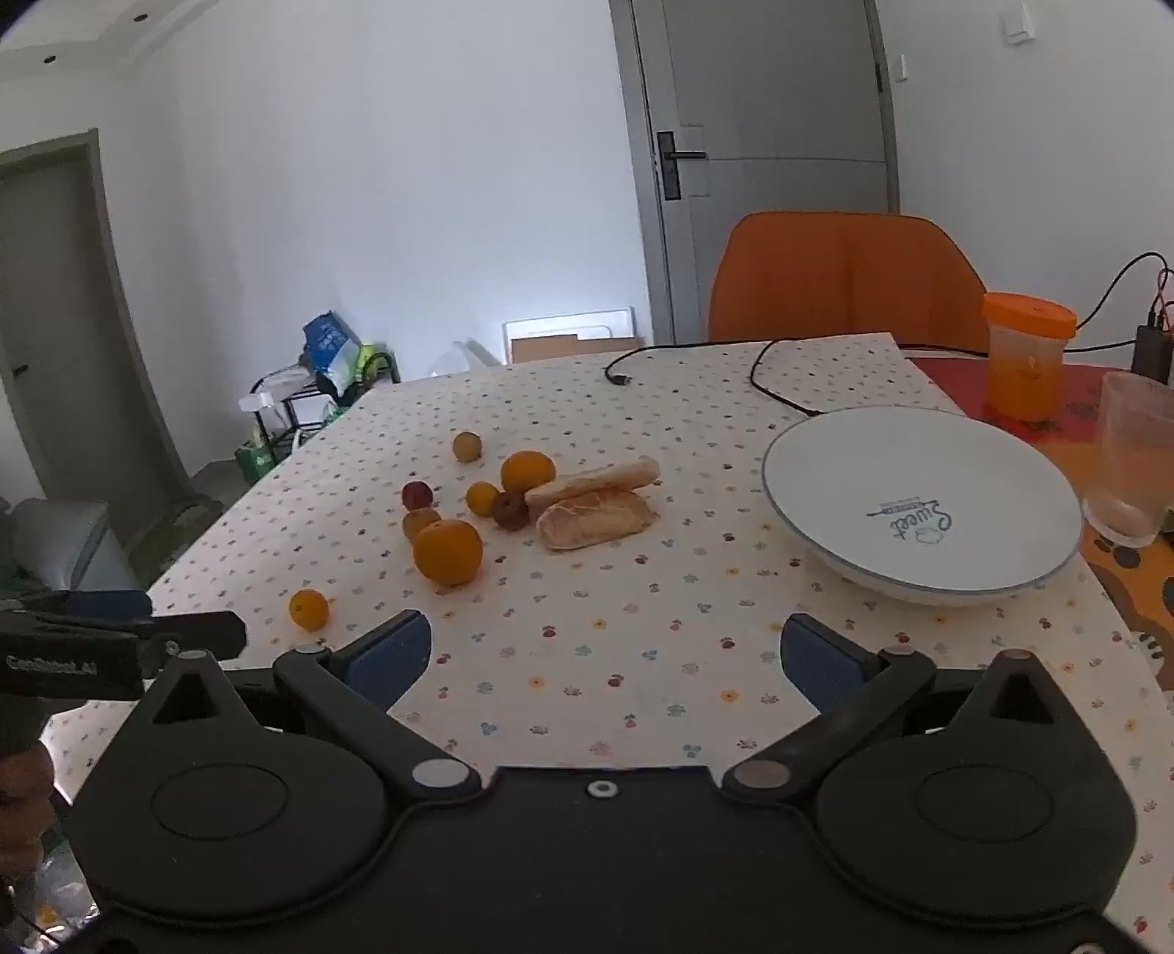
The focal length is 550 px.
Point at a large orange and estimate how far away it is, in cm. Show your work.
Location: (446, 551)
Edge pixels: (448, 520), (448, 585)
Size in the image = 585 - 520 = 65 px
Real size ≈ 3.8 cm
Depth = focal length · real size / size in the image = 550 · 3.8 / 65 = 32.2 cm
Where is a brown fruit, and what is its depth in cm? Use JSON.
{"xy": [511, 511], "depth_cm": 35.0}
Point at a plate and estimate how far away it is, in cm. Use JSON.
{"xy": [935, 508], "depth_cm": 30.1}
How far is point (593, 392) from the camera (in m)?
0.555
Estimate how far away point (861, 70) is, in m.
1.224
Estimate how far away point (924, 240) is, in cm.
69.3
